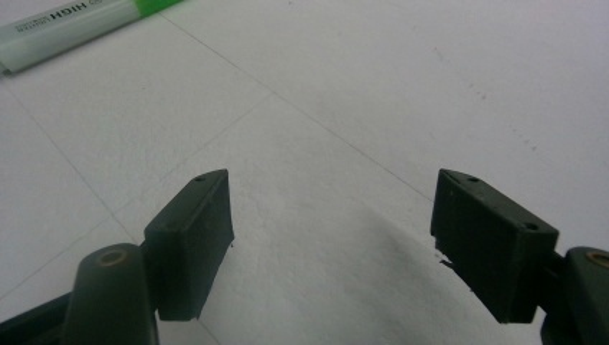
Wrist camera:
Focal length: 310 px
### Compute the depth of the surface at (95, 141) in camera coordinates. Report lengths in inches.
5.8

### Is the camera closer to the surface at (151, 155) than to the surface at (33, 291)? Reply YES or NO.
NO

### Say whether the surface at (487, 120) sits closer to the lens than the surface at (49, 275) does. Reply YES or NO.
NO

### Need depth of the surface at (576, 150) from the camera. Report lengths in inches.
5.9

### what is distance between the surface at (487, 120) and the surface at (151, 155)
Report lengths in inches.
6.5

